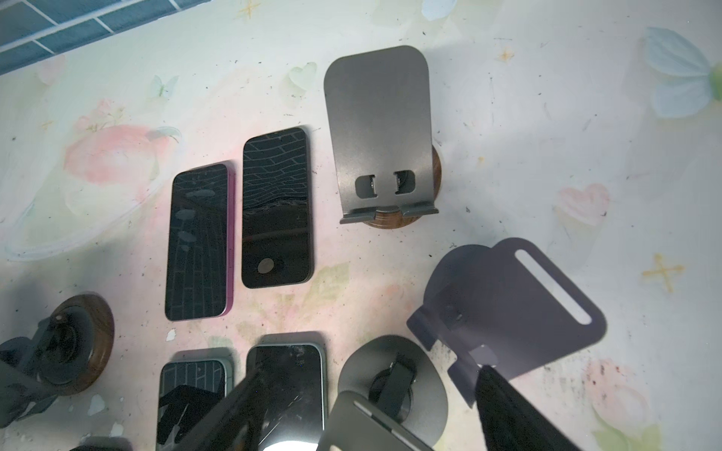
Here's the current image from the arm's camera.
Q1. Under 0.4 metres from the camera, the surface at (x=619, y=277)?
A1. Yes

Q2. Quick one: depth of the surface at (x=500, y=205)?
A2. 217 millimetres

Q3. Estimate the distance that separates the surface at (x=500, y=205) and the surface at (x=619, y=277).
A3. 96 millimetres

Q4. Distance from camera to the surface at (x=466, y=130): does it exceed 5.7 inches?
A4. Yes

